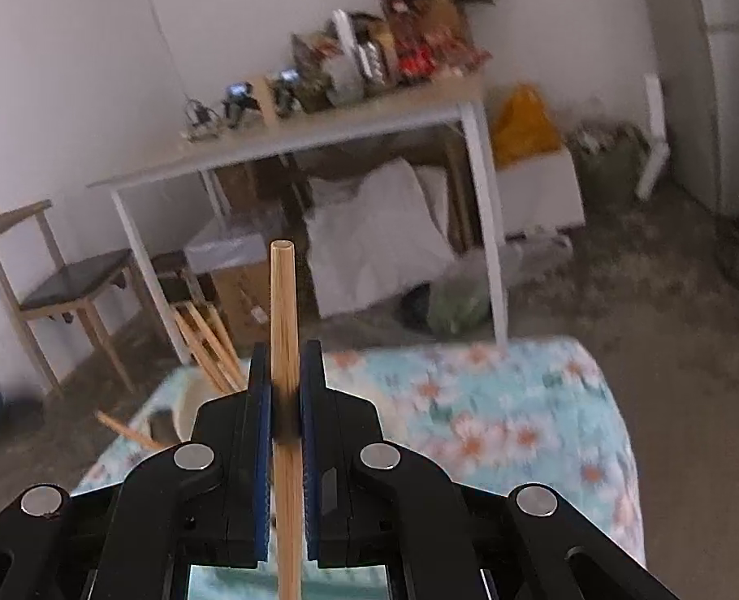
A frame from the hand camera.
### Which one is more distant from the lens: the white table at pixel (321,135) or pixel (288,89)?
pixel (288,89)

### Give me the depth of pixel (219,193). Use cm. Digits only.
197.3

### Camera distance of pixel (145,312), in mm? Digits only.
2004

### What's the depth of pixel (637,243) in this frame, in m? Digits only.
1.608

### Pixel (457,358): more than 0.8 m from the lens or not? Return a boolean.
false

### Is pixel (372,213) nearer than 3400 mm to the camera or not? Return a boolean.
true

